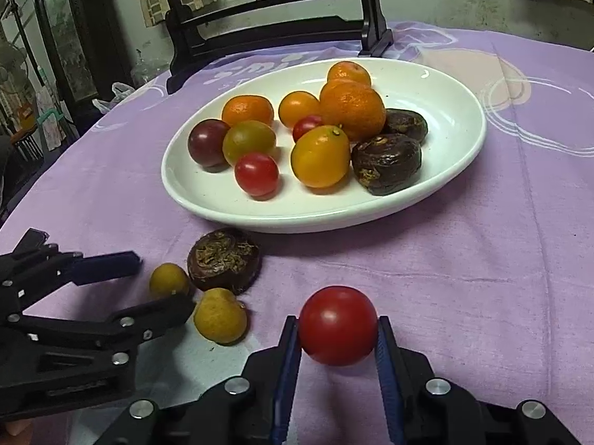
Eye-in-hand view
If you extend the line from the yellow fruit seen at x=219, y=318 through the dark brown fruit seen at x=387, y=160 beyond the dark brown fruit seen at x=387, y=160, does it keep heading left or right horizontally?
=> right
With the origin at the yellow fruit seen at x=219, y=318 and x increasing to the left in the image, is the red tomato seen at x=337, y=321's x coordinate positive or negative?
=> negative
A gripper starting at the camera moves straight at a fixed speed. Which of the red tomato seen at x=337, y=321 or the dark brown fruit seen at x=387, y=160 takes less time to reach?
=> the red tomato
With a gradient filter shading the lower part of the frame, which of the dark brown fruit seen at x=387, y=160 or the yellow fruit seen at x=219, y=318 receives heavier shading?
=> the yellow fruit
